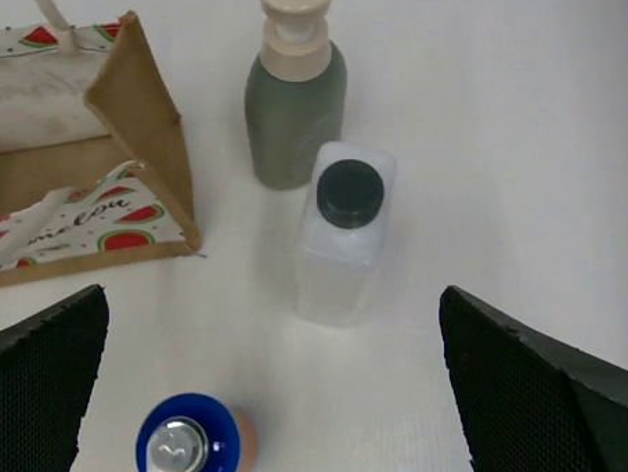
what is distance between the spot at pixel column 277, row 468 and the spot at pixel column 627, row 206
(in centimeters) Leave out the unit.
=> 36.2
Guess how far the spot at pixel column 277, row 468 is from the lens. (in centimeters) Leave out the unit.
=> 39.7
Please tell me the depth of the spot at pixel column 32, row 298 as seen from the camera. (in centimeters) Leave out the unit.
=> 43.5
Estimate depth: the spot at pixel column 472, row 209. (in centimeters) Leave out the unit.
=> 47.1
Does the spot at pixel column 625, row 144 fall at a range of less than 24 cm from the camera? Yes or no?
=> no
Which is at less depth: the spot at pixel column 498, row 359 or the spot at pixel column 627, row 206?
=> spot at pixel column 498, row 359
